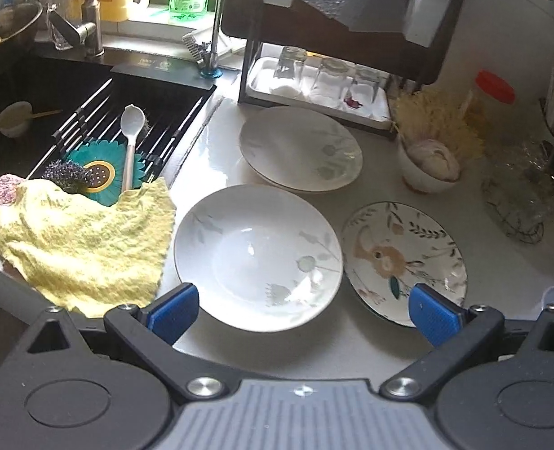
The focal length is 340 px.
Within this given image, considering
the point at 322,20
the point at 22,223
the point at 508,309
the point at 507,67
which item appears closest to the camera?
the point at 22,223

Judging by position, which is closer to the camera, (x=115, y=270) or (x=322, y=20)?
(x=115, y=270)

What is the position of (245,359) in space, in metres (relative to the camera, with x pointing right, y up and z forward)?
(-0.033, -0.137, 0.323)

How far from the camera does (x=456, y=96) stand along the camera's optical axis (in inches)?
24.29

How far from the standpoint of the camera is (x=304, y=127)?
52.7 centimetres

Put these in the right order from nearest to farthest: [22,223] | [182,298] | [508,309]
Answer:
[182,298]
[22,223]
[508,309]

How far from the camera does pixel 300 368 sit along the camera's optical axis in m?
0.327

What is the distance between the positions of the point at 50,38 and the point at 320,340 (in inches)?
31.98

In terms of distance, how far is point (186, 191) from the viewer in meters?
0.435

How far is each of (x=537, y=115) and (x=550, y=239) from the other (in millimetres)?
268

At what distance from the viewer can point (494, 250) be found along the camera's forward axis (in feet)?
1.544

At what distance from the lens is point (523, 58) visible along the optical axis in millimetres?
494

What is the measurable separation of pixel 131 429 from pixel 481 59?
2.468 ft

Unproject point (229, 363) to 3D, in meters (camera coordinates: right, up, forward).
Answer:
(-0.049, -0.139, 0.318)

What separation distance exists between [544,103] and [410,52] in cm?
35.1

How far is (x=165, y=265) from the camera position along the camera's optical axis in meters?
0.368

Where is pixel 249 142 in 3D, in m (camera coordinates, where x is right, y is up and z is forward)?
(-0.041, 0.120, 0.483)

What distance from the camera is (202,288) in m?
0.342

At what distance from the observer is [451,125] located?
469 millimetres

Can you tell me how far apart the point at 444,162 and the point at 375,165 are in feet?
0.411

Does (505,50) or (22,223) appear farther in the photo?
(505,50)

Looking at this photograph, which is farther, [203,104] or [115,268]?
[203,104]

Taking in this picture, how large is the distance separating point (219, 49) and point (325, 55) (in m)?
0.225
